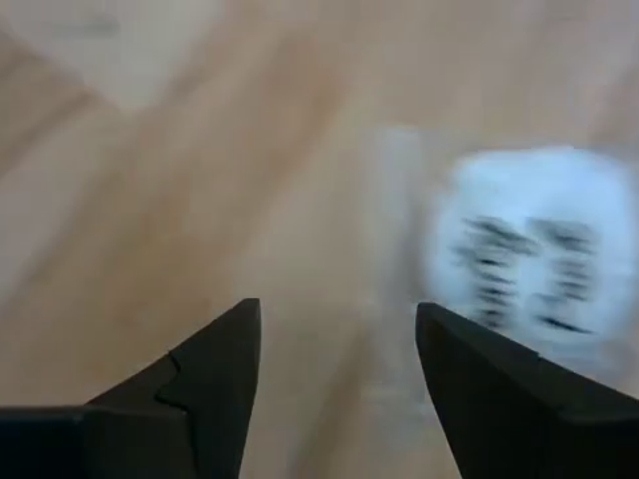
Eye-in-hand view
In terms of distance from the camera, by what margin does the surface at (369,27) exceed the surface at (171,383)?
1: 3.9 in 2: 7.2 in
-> 1: 3.9 in
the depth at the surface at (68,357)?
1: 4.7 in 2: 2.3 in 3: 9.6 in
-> 1: 4.7 in
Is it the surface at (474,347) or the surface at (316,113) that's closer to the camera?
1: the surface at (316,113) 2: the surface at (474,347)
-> 2: the surface at (474,347)
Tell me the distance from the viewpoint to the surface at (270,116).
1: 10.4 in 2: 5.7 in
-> 2: 5.7 in
